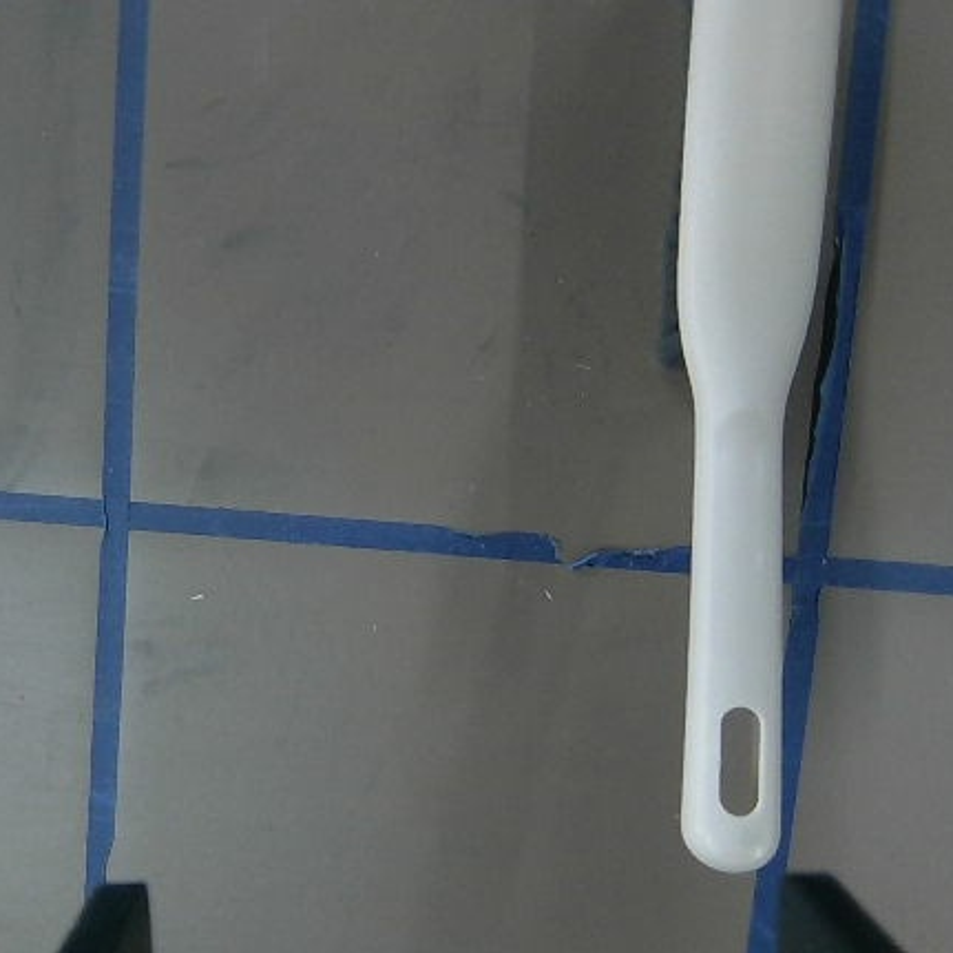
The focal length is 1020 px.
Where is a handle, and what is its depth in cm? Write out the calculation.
Location: (735, 631)
Edges: (729, 870), (739, 410)
Size in pixels = sqrt((739 - 729)^2 + (870 - 410)^2) = 460 px
True size: about 12.2 cm
Distance from the camera = focal length * true size / size in pixels = 1020 * 12.2 / 460 = 27.1 cm
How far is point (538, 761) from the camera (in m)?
0.36
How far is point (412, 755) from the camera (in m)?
0.36
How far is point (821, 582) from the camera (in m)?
0.34
